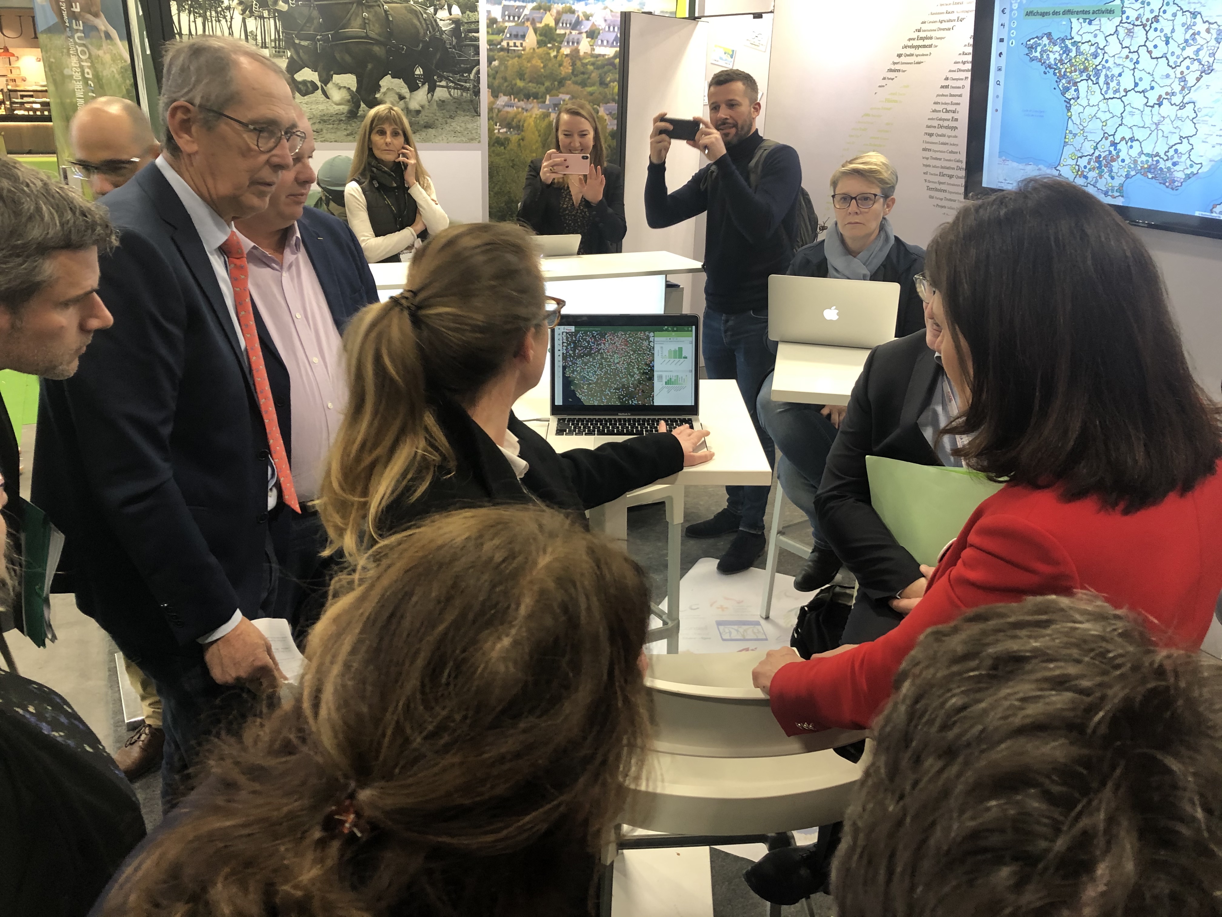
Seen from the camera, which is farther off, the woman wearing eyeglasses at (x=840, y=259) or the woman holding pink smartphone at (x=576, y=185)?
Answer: The woman holding pink smartphone
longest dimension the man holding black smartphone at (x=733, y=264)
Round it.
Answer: 1.6 metres
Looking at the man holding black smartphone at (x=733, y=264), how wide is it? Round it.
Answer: 0.5 metres
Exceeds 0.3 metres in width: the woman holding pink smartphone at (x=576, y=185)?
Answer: Yes
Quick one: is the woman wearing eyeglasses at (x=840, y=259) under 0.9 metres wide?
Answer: Yes
